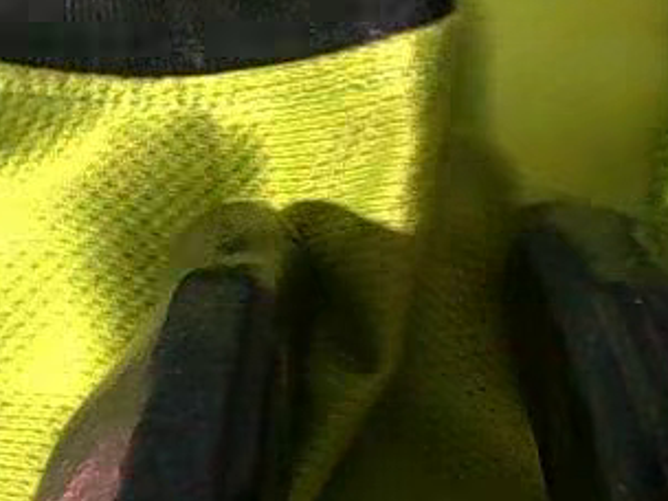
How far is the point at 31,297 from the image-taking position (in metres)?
0.094

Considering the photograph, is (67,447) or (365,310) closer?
(67,447)

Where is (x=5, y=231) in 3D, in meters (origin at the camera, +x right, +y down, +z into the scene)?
(-0.034, -0.002, 0.094)

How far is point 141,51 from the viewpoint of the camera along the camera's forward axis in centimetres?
9.3

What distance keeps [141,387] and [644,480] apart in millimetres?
36

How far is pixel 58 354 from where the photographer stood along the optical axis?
0.315 feet

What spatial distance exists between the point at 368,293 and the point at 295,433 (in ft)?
0.054

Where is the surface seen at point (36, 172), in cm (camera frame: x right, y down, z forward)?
(-3.2, -0.8, 9.5)

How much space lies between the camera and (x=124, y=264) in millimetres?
94

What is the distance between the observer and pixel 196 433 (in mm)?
63

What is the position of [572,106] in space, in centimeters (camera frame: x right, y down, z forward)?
(3.0, -1.8, 11.3)

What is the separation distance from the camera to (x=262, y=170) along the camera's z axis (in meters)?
0.095

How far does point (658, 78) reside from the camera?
0.118m

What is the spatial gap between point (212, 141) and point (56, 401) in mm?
32

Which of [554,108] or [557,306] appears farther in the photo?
[554,108]

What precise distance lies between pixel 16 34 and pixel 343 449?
53mm

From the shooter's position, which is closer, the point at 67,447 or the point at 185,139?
the point at 67,447

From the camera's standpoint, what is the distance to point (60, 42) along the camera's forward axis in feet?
0.300

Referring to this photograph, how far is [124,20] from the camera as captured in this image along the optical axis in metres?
0.092

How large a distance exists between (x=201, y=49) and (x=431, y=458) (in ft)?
0.157
